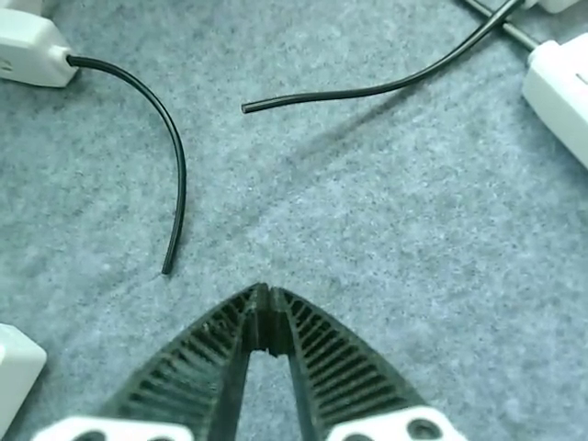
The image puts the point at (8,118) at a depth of 0.231 meters.
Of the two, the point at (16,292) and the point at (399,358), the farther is the point at (16,292).
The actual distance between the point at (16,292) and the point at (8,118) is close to 0.103 meters.
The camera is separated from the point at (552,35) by 0.179 meters.
